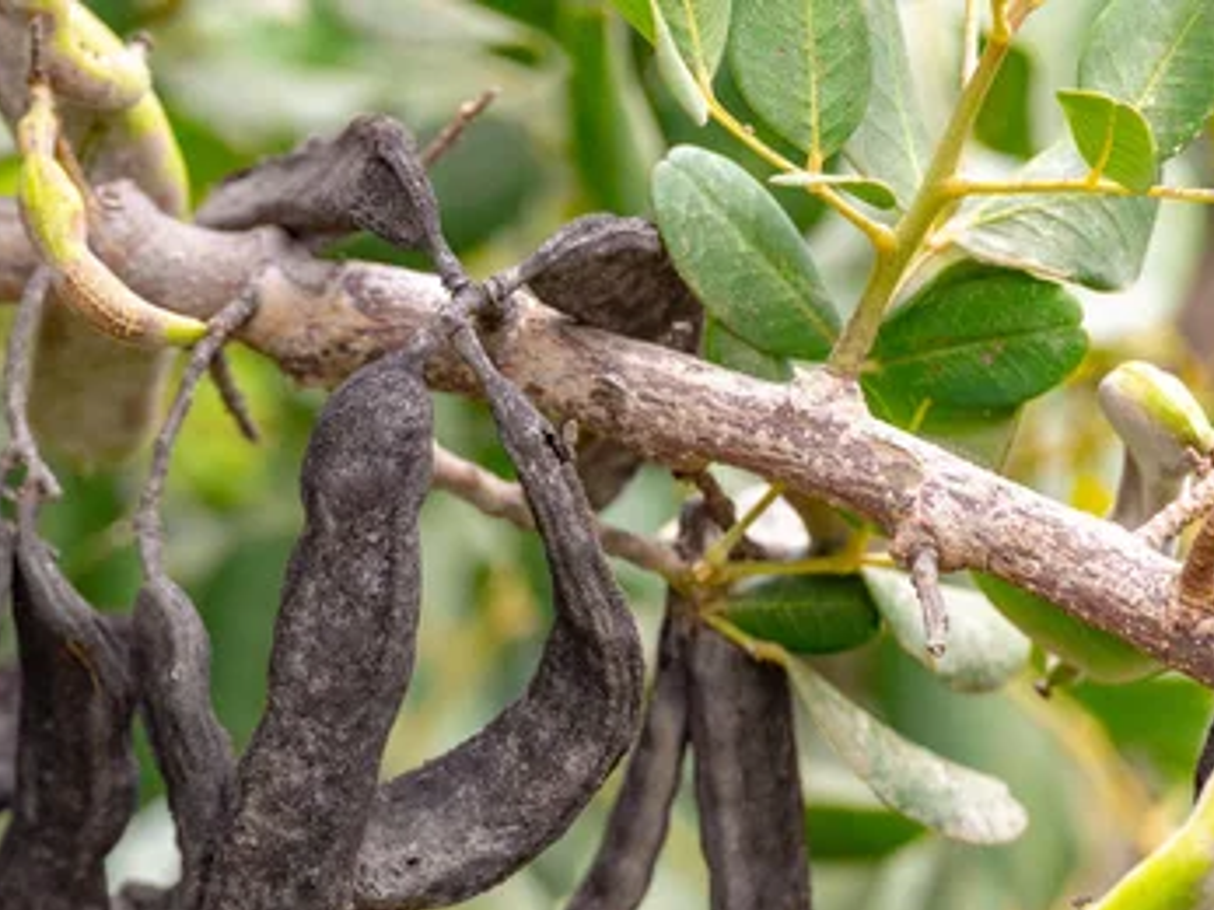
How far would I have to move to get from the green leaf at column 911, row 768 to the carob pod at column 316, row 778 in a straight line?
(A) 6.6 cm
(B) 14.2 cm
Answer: B
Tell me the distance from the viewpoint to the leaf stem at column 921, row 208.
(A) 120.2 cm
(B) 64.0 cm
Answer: B
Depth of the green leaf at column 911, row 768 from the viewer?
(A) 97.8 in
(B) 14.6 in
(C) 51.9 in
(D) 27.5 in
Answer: D
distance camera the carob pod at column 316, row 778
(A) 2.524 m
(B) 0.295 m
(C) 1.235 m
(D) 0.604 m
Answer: D
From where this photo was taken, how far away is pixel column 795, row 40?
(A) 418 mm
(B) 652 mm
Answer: B
